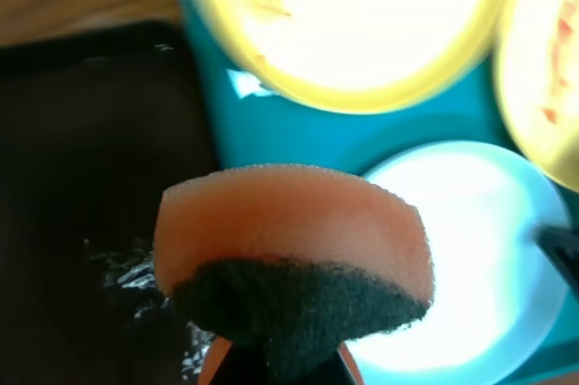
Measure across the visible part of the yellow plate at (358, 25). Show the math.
Real size: about 16.7 cm
Edges: (212, 31), (492, 31)
Apparent size = 492 - 212 = 280 px
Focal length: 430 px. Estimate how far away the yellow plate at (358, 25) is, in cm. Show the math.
Depth = focal length * real size / apparent size = 430 * 16.7 / 280 = 25.6 cm
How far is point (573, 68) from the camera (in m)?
0.281
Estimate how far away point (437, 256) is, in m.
0.299
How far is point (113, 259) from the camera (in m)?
0.267
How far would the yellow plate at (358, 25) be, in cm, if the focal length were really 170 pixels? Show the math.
Depth = focal length * real size / apparent size = 170 * 16.7 / 280 = 10.1 cm
